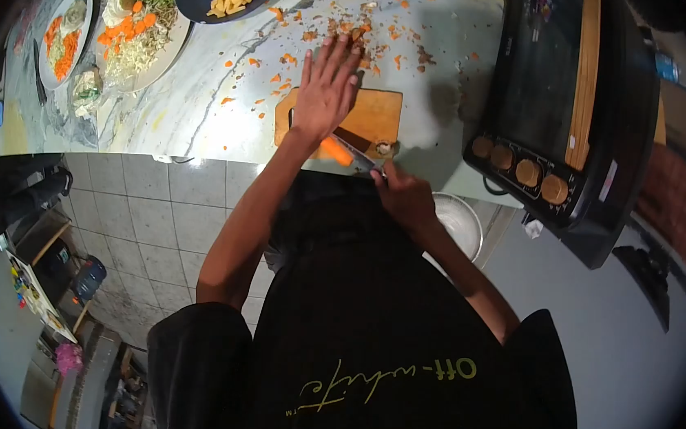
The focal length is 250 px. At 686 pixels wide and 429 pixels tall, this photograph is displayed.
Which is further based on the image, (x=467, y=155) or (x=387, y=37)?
(x=467, y=155)

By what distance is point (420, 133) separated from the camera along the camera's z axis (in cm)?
48.0

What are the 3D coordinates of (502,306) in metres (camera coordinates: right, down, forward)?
(0.257, 0.149, 0.325)

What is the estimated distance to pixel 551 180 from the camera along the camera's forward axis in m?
0.27

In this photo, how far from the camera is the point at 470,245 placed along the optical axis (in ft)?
4.12

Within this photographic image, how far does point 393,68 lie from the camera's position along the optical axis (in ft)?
1.33

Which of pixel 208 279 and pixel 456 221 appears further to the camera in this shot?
pixel 456 221

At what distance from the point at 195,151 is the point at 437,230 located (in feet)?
1.55

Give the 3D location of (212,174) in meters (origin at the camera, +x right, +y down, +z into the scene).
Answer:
(-0.782, -0.239, 1.347)

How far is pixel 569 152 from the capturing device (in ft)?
0.78

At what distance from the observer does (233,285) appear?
0.25 meters

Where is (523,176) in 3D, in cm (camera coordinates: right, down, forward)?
(28.8, -6.1, 32.2)

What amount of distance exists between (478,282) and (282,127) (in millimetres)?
425

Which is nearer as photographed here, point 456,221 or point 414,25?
point 414,25

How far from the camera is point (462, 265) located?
363 millimetres

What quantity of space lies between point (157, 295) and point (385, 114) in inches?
96.57

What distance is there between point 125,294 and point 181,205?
148.4 cm

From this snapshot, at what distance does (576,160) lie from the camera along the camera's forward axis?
228 millimetres

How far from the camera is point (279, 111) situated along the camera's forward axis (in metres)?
0.41

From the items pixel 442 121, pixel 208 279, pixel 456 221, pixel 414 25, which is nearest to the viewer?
pixel 208 279

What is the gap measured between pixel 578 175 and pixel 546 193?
0.200 ft

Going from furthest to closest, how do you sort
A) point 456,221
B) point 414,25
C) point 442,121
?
point 456,221
point 442,121
point 414,25

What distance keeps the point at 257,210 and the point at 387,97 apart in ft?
1.03
